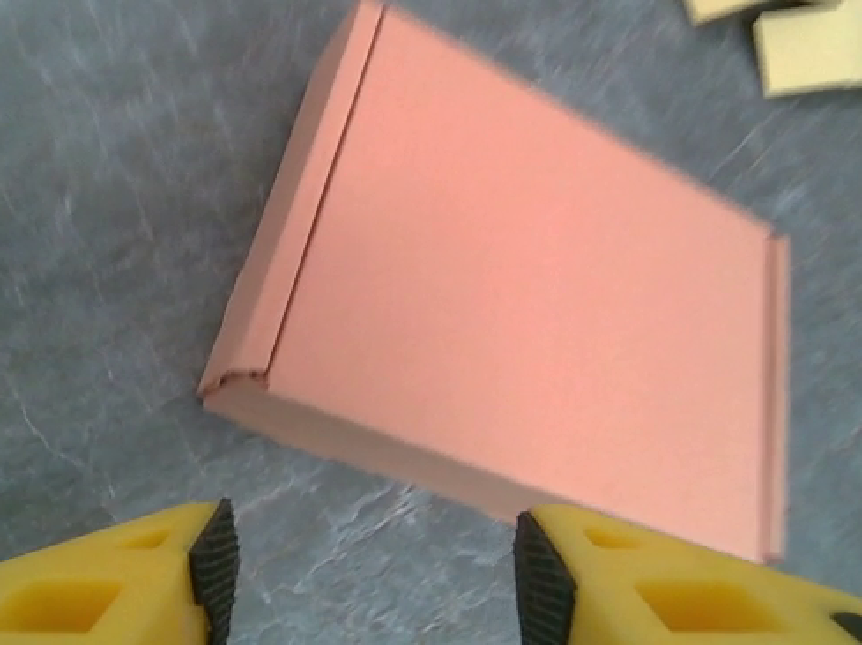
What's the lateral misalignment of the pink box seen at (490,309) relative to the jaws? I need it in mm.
Right by 27 mm
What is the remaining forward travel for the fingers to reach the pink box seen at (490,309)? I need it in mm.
~75 mm
